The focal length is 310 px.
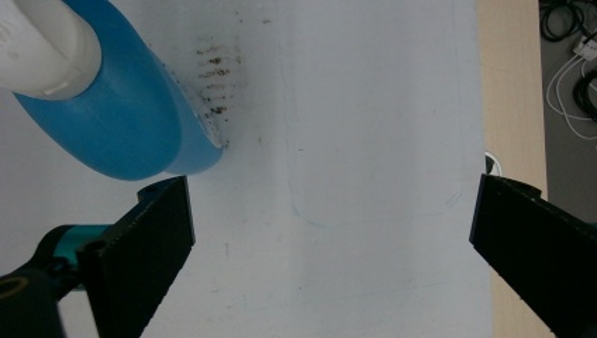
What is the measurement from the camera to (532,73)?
34.5 centimetres

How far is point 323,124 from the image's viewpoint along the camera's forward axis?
29.5cm

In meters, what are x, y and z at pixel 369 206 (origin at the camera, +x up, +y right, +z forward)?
(-0.037, 0.070, 0.301)

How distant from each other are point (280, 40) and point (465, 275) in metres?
0.299

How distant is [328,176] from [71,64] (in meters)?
0.228

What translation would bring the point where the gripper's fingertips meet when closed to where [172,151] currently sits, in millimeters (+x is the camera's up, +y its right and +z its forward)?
(14, -66, 26)

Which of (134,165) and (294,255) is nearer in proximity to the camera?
(134,165)

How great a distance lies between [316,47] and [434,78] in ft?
0.405

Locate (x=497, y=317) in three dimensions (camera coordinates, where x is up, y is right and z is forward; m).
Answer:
(-0.165, 0.221, 0.336)

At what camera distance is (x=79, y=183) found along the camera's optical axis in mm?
272

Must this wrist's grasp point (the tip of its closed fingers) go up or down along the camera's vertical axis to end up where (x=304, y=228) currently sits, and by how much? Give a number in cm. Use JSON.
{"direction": "down", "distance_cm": 5.1}

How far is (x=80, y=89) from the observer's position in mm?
106

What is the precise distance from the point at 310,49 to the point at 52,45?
0.232 meters

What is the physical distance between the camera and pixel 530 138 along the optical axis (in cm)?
34.4

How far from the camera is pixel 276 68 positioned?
289mm

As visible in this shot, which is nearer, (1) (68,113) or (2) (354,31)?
(1) (68,113)

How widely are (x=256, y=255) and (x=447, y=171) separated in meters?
0.207

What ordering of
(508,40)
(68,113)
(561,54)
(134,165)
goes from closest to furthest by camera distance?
1. (68,113)
2. (134,165)
3. (508,40)
4. (561,54)

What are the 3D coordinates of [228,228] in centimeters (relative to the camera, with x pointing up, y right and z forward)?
(-5.7, -6.5, 28.6)

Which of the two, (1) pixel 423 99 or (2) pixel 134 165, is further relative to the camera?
(1) pixel 423 99

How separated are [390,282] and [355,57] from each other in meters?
0.225

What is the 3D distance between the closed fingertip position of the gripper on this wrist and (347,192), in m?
0.190

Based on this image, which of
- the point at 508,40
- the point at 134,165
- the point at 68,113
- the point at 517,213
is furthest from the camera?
the point at 508,40

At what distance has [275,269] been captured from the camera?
11.46 inches

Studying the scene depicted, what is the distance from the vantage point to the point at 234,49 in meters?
0.284

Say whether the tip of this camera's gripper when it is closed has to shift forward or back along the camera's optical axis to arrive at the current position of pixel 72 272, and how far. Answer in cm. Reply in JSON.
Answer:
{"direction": "back", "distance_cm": 5.1}

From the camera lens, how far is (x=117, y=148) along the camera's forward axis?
12.4 centimetres
